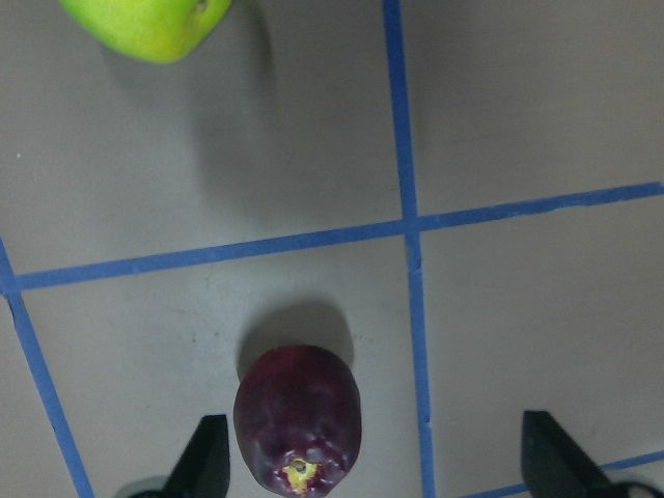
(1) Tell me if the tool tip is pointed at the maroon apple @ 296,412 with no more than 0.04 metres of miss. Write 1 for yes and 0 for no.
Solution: 0
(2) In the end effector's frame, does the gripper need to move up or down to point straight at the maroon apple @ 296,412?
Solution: down
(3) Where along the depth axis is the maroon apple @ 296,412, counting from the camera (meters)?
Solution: 0.256 metres
